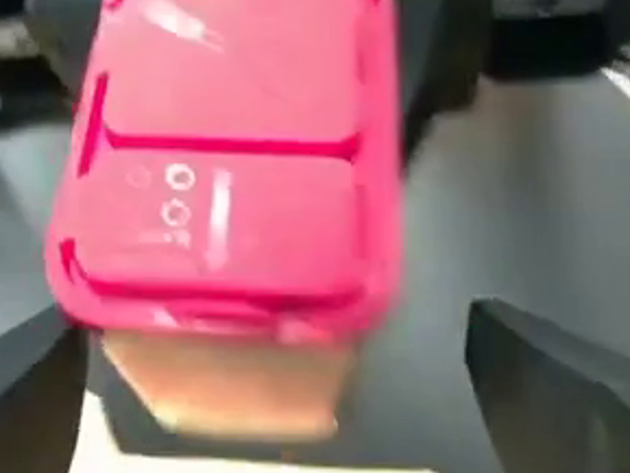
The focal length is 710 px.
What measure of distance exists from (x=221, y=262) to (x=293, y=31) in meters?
0.04

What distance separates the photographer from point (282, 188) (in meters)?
0.09

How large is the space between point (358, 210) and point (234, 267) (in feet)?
0.06

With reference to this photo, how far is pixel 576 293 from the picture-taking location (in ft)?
1.10

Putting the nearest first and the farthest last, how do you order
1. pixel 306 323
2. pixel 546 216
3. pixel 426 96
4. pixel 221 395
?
pixel 306 323
pixel 221 395
pixel 426 96
pixel 546 216

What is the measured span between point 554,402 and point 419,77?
8.7 cm

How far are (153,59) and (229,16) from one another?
1.3 centimetres

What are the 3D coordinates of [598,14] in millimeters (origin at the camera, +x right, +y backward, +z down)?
(68, -178, -54)

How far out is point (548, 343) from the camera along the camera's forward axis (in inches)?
3.66

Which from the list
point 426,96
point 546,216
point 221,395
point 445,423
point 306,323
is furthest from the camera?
point 546,216

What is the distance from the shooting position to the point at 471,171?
1.387 feet

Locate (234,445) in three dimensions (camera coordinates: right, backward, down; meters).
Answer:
(-0.036, -0.308, 0.091)

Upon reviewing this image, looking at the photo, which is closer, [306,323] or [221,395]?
[306,323]

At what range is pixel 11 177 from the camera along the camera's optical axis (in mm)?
562

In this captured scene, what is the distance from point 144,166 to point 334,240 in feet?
0.09

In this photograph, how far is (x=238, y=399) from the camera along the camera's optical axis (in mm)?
117

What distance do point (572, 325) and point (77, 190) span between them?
27.2cm

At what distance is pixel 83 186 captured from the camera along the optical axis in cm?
9.3

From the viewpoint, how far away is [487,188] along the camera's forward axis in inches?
16.02

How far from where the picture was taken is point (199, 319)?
0.292 ft

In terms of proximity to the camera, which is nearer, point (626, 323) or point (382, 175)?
point (382, 175)

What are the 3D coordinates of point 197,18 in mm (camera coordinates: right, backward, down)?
(-18, -102, -32)

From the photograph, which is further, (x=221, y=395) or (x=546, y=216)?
(x=546, y=216)
